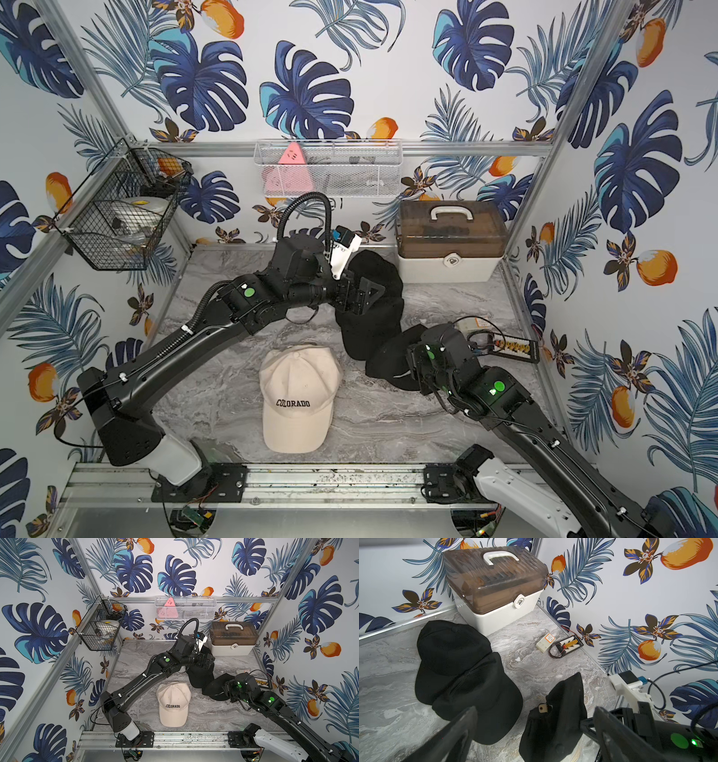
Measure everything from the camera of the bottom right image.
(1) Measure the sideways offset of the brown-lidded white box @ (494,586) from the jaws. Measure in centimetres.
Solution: 11.6 cm left
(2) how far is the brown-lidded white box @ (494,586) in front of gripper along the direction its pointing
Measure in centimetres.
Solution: ~33.0 cm
